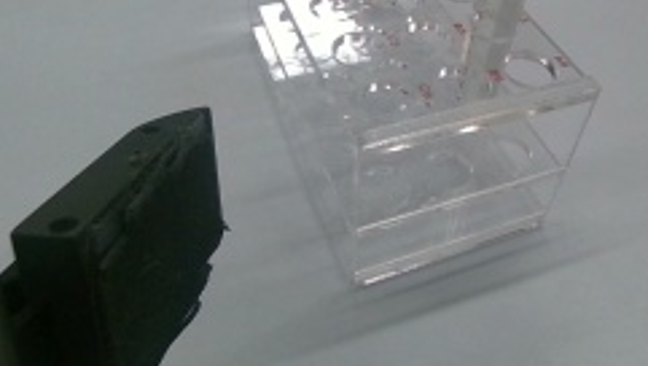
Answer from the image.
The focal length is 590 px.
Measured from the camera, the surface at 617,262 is 8.3 in away.
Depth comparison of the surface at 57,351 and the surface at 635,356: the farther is the surface at 635,356.
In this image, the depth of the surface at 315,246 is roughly 8.7 in.
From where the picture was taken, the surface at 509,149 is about 7.4 in away.
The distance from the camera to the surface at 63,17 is 12.2 in.
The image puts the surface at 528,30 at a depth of 7.3 in.
